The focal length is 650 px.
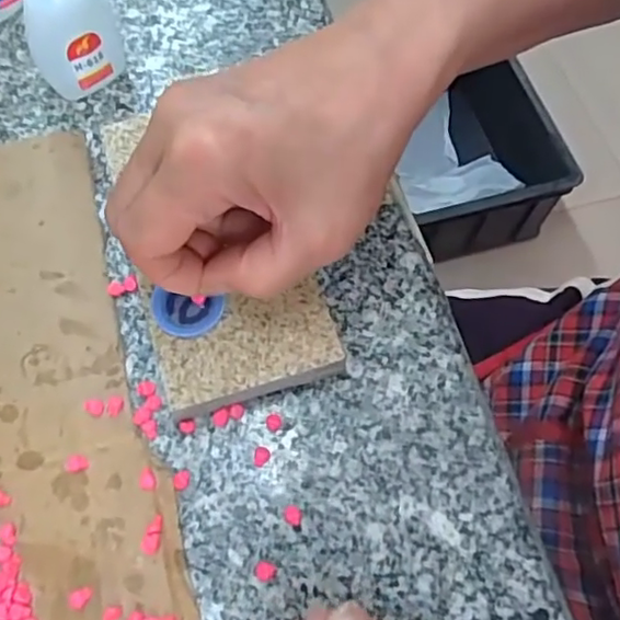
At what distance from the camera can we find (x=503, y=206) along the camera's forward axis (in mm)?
999

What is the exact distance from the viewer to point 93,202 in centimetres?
30.9

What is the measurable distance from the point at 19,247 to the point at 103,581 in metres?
0.152

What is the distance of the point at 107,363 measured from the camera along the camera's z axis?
276 mm

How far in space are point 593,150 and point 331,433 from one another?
42.76 inches

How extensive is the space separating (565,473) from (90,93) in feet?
0.979

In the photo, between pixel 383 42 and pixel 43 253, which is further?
pixel 43 253

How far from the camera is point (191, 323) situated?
0.876 feet

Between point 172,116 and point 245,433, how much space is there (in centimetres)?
13.0

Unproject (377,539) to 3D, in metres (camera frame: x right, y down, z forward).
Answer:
(0.025, 0.087, 0.256)

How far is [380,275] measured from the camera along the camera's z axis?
0.984 feet

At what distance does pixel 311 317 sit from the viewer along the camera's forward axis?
271 mm

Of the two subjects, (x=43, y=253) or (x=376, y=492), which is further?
(x=43, y=253)

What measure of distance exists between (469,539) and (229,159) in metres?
0.168

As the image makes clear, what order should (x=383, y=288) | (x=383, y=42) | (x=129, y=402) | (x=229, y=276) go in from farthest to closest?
(x=383, y=288), (x=129, y=402), (x=229, y=276), (x=383, y=42)

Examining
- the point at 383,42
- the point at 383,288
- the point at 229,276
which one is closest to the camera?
the point at 383,42

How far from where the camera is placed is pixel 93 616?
23.7cm

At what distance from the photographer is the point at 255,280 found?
0.239 metres

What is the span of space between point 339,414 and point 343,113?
123mm

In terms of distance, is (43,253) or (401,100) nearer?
(401,100)

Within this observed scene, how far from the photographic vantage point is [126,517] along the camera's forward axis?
25.2 cm

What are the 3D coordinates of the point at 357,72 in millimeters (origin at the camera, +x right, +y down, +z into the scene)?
(15, -78, 215)

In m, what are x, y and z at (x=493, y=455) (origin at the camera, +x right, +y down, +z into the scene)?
(0.072, 0.057, 0.270)
